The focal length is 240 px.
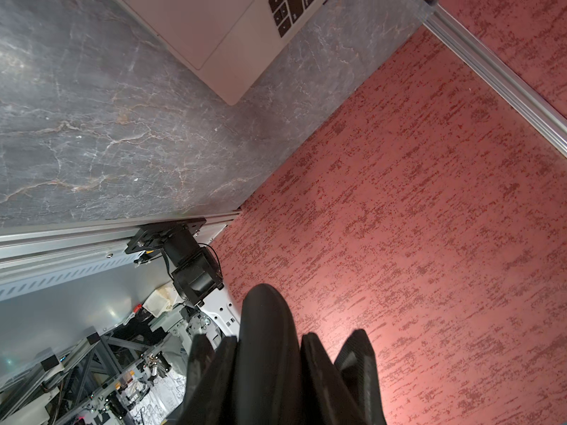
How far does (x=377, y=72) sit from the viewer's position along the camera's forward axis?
0.698 metres

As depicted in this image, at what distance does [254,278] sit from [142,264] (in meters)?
0.369

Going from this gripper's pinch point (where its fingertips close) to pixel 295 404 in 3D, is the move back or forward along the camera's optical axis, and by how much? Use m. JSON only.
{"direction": "back", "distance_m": 0.026}

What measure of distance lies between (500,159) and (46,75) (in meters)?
0.868

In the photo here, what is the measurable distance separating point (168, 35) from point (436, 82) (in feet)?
2.369

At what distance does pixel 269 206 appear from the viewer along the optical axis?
78.1 cm

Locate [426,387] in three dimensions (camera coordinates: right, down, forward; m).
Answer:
(0.403, 0.466, 0.708)

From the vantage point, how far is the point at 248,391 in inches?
2.76

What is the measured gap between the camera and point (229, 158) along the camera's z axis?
17.52 inches

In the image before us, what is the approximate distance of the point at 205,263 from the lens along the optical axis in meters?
0.455

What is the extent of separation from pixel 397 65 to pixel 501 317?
68.9cm

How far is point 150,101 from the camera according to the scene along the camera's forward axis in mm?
226

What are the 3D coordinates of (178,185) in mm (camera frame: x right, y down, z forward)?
(-176, -41, 386)

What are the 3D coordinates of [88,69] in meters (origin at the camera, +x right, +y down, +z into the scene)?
(-0.145, -0.099, 0.168)

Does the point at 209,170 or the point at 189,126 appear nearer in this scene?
the point at 189,126

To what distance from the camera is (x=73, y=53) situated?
154mm

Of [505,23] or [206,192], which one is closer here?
[206,192]

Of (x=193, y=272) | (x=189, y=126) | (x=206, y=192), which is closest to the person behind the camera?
(x=189, y=126)

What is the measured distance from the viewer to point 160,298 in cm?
79.6

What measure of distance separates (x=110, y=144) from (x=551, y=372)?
103.9 cm

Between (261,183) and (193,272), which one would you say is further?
(261,183)

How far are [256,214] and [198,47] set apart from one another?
599 mm

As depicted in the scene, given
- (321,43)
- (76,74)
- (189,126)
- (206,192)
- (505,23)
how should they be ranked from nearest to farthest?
(76,74) → (189,126) → (321,43) → (206,192) → (505,23)

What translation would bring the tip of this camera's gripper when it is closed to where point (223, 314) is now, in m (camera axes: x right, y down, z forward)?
(-0.112, 0.135, 0.362)

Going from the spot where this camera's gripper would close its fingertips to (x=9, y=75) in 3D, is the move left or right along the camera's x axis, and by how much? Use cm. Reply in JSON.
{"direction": "left", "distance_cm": 16.6}

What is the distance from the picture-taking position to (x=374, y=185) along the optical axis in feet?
2.332

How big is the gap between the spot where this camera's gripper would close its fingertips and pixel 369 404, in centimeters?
6.6
